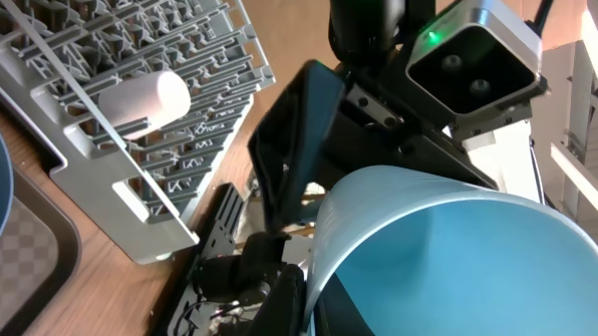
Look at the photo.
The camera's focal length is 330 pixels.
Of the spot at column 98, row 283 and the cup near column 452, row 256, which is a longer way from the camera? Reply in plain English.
Of the pair the spot at column 98, row 283 and the cup near column 452, row 256, the one farther out is the spot at column 98, row 283.

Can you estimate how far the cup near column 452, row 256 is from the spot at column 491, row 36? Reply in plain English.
The spot at column 491, row 36 and the cup near column 452, row 256 are 9 centimetres apart.

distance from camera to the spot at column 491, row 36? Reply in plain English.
The estimated depth of the spot at column 491, row 36 from the camera is 13 centimetres.

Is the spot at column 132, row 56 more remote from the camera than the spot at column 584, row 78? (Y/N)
N.

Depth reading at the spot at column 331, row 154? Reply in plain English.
The distance from the camera to the spot at column 331, row 154 comes out to 19 centimetres.

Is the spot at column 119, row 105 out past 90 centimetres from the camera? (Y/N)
N.

